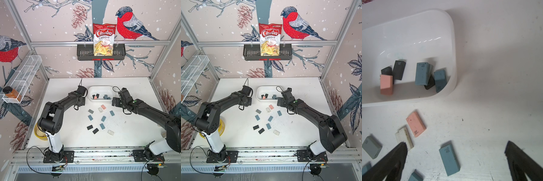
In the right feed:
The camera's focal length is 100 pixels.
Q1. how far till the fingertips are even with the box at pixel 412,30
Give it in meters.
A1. 0.199 m.

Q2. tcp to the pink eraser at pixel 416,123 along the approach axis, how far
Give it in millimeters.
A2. 99 mm.

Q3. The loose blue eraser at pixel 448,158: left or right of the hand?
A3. Left.

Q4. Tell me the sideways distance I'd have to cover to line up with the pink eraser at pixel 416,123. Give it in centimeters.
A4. 8.5 cm left.

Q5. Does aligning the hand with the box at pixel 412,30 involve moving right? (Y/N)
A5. N.

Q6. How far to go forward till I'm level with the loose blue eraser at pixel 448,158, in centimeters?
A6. 5.2 cm.

